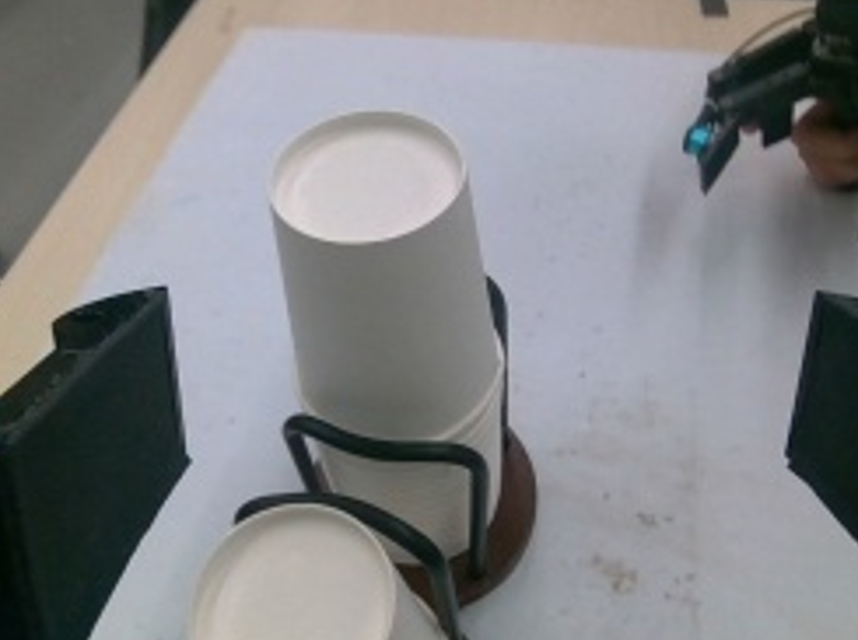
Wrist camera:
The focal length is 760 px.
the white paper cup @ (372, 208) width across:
2.3 inches
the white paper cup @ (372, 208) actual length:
4.0 inches
